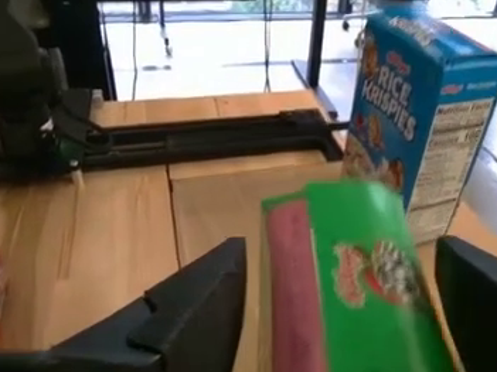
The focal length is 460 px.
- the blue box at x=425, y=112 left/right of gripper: right
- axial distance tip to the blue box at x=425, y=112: 0.131 m
